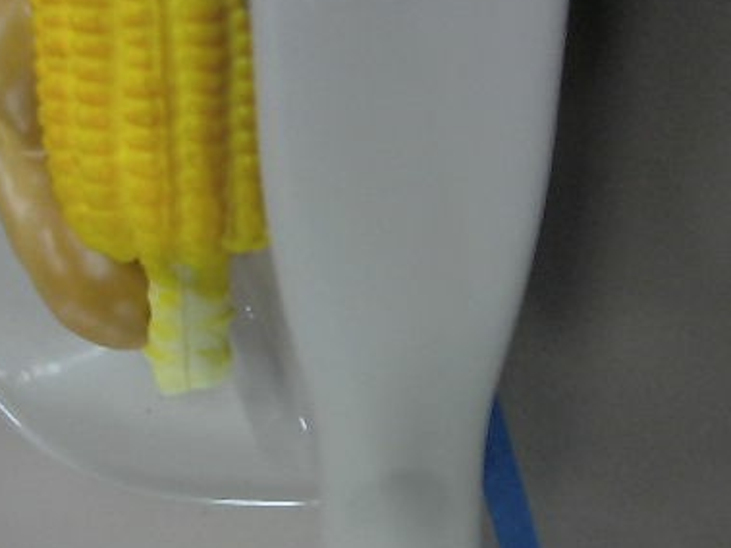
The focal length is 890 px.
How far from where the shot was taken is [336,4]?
102 mm

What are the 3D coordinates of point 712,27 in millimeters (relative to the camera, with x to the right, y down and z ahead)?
(56, -39, 149)

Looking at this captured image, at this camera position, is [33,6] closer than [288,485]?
Yes

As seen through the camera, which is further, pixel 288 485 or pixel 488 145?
pixel 288 485

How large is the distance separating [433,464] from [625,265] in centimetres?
7.1

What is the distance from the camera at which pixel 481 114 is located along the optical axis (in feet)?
0.350

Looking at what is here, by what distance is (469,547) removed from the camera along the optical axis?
0.118m

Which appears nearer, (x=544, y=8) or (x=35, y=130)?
(x=544, y=8)

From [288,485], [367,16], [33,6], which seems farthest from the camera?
[288,485]

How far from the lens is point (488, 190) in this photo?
0.109 meters

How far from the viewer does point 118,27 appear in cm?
15.4

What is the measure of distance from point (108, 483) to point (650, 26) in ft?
0.618

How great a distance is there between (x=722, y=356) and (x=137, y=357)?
14.5cm

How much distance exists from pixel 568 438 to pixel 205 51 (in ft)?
0.349

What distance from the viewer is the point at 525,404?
0.622ft

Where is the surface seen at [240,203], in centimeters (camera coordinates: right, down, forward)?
(-2.3, -1.3, 16.1)

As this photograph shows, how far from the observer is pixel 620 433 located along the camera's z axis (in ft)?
0.594

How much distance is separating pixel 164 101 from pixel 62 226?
44mm

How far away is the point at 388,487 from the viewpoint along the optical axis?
115mm

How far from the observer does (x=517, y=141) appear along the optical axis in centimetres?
10.9

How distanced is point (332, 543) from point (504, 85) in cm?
6.3

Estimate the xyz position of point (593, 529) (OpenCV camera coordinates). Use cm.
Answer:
(4.9, 5.5, 19.2)

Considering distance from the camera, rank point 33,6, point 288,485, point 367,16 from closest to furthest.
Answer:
1. point 367,16
2. point 33,6
3. point 288,485
